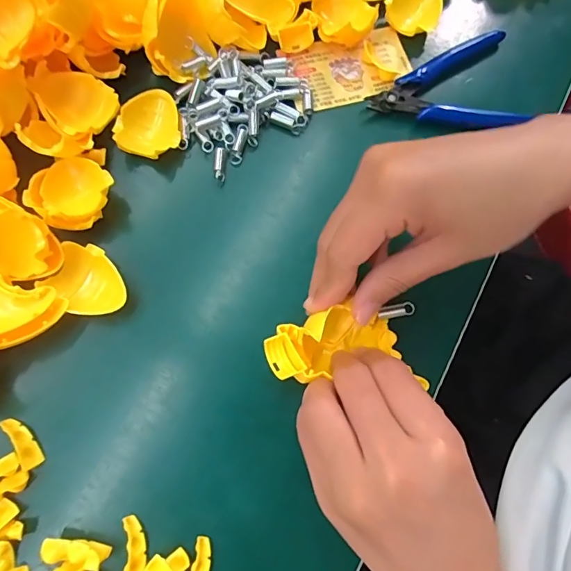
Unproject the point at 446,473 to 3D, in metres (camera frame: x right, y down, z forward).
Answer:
(0.062, 0.072, 0.169)

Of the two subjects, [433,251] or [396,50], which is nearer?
[433,251]

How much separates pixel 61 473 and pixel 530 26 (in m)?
0.43

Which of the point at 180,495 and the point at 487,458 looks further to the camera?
the point at 487,458

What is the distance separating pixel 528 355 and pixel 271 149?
0.26 meters

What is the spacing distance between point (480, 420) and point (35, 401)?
0.29 metres

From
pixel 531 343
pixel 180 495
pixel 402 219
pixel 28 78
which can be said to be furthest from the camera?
pixel 531 343

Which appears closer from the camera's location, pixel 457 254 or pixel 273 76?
pixel 457 254

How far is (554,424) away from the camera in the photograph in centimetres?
29.3

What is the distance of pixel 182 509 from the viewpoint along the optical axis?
0.23 meters

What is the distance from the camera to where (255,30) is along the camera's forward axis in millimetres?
303

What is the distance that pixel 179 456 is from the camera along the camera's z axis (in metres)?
0.23

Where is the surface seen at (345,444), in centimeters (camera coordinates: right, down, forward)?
(2.5, 6.6, 18.4)

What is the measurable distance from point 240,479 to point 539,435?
199mm

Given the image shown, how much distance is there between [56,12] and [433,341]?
274 millimetres

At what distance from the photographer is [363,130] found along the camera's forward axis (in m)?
0.30

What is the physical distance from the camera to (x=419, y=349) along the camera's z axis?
0.861 feet

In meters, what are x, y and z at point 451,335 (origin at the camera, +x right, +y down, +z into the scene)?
(0.099, 0.030, 0.262)

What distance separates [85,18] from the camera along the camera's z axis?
0.24 metres

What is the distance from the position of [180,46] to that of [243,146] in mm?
77

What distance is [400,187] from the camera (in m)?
0.18

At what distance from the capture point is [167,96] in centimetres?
27.6

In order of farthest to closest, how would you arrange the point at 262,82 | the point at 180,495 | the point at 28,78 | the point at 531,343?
the point at 531,343, the point at 262,82, the point at 28,78, the point at 180,495
